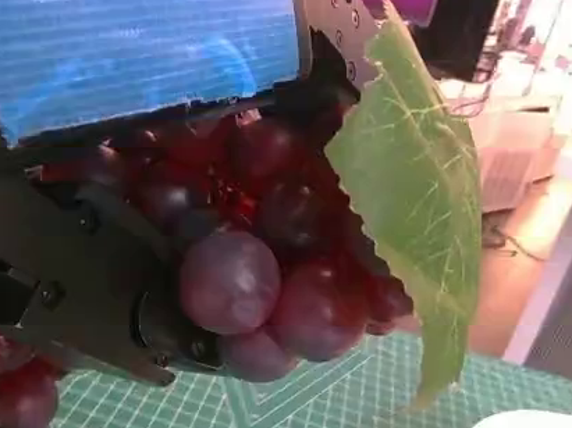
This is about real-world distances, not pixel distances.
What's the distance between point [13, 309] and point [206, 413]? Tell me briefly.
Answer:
~24.2 centimeters
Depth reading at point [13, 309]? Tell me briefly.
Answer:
The camera is 7.6 centimeters from point [13, 309].
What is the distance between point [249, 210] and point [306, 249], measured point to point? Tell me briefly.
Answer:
Just about 1.6 centimeters.
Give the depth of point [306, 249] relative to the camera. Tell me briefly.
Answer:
11.2 centimeters.
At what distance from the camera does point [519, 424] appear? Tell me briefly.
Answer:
Roughly 26.1 centimeters.
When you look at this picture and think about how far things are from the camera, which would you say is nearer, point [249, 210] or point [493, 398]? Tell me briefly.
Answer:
point [249, 210]
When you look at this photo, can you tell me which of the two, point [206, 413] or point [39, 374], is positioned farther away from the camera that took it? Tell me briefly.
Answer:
Point [206, 413] is more distant.
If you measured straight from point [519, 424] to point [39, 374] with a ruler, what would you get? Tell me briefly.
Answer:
Estimated: 23.1 centimeters.
